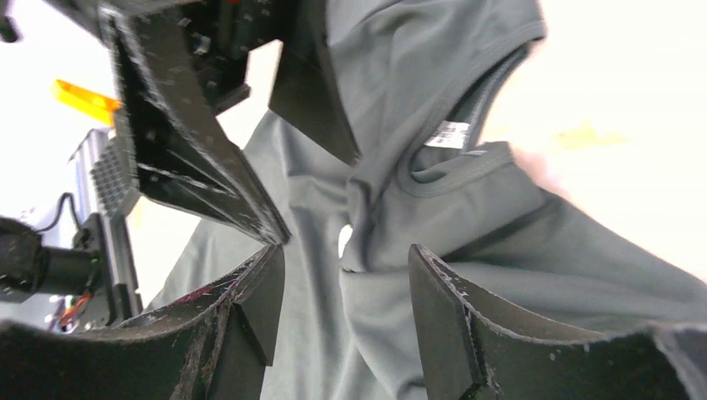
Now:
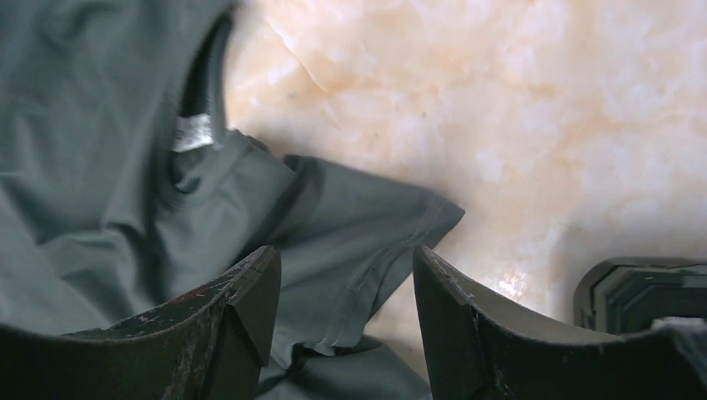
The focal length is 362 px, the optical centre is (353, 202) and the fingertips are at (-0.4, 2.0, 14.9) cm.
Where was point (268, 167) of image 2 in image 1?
[524, 184]
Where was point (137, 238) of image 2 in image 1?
[368, 201]
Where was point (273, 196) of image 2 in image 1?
[515, 213]
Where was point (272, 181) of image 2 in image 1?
[521, 199]
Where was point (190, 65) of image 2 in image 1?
[473, 79]
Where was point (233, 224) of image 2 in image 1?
[462, 222]
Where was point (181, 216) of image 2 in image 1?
[408, 199]
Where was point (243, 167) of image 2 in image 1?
[500, 175]
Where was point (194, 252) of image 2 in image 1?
[413, 232]
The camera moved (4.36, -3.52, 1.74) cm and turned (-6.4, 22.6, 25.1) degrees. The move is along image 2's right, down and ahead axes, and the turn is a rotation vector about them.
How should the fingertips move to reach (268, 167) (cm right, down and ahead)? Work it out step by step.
Match in image 1: (524, 184)
Lens distortion: small
Corrected for the turn = (524, 184) rotated by (6.4, -22.6, -25.1) degrees = (346, 111)
Parallax in x = 346 − 268 = 78 px
Pixels from centre = 346 − 353 = -7 px
Depth = (focal length × move right − pixels from centre × move ahead) ÷ parallax = (362 × 4.36 − (-7) × 1.74) ÷ 78 = (1578.32 − (-12.18)) ÷ 78 = 1590.5 ÷ 78 = 20.4 cm
Right of the camera = (x − centre x) × depth ÷ focal length = (268 − 353) × 20.4 ÷ 362 = -4.8 cm
Down from the camera = (y − centre y) × depth ÷ focal length = (167 − 202) × 20.4 ÷ 362 = -2.0 cm
From the fingertips = (right, down, depth) − fingertips = (-4.8, -2.0, 20.4) − (-0.4, 2.0, 14.9) = (-4.4, -4.0, 5.5) cm
Between the fingers? no
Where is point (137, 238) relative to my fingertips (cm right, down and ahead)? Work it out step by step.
Match in image 1: (368, 201)
Lens distortion: small
Corrected for the turn = (368, 201) rotated by (6.4, -22.6, -25.1) degrees = (213, 186)
Parallax in x = 213 − 137 = 76 px
Pixels from centre = 213 − 353 = -140 px
Depth = (focal length × move right − pixels from centre × move ahead) ÷ parallax = (362 × 4.36 − (-140) × 1.74) ÷ 76 = (1578.32 − (-243.6)) ÷ 76 = 1821.92 ÷ 76 = 24.0 cm
Right of the camera = (x − centre x) × depth ÷ focal length = (137 − 353) × 24.0 ÷ 362 = -14.3 cm
Down from the camera = (y − centre y) × depth ÷ focal length = (238 − 202) × 24.0 ÷ 362 = 2.4 cm
From the fingertips = (right, down, depth) − fingertips = (-14.3, 2.4, 24.0) − (-0.4, 2.0, 14.9) = (-13.9, 0.4, 9.1) cm
Between the fingers? no
